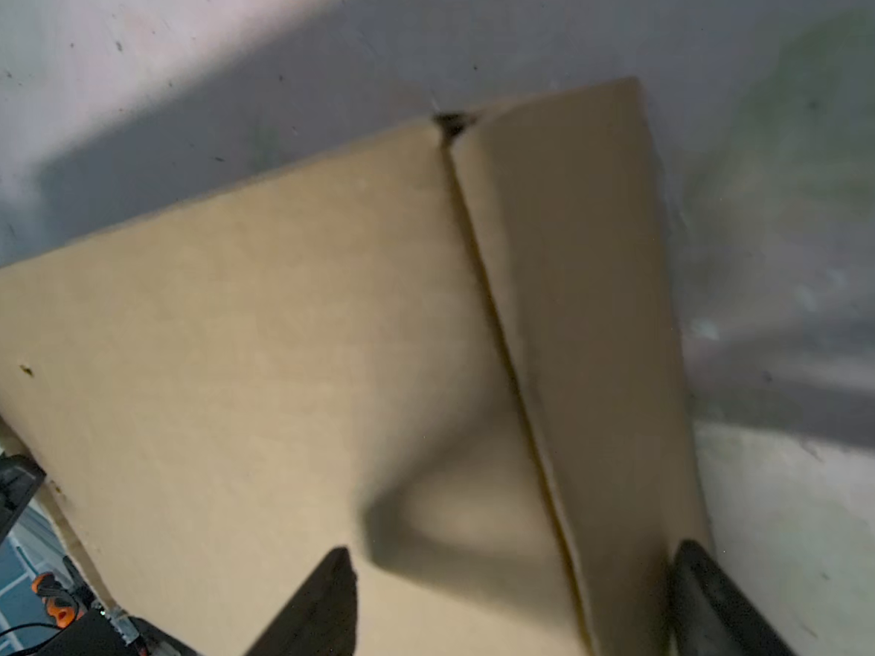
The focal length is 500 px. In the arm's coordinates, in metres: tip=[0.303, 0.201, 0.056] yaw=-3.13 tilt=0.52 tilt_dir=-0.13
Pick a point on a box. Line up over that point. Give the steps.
Box: at (367, 354)
Spot straight below the gripper: (503, 566)
Error right in the picture ≈ -0.019 m
Error up in the picture ≈ 0.043 m
Picture right, in the arm's axes = (cos(yaw), sin(yaw)) = (cos(-3.13), sin(-3.13)) = (-1.000, -0.012)
Picture up, in the arm's axes = (-sin(yaw), cos(yaw)) = (0.012, -1.000)
Move = error right × picture right + error up × picture up = -0.019 × (-1.000, -0.012) + 0.043 × (0.012, -1.000) = (0.020, -0.043) m
Goal = tip + move = (0.303, 0.201) + (0.020, -0.043) = (0.323, 0.158) m
Length of the move = √(0.020² + (-0.043)²) = 0.047 m
Lined up before the move (within 0.02 m)? 0.047 ≥ 0.02, so no
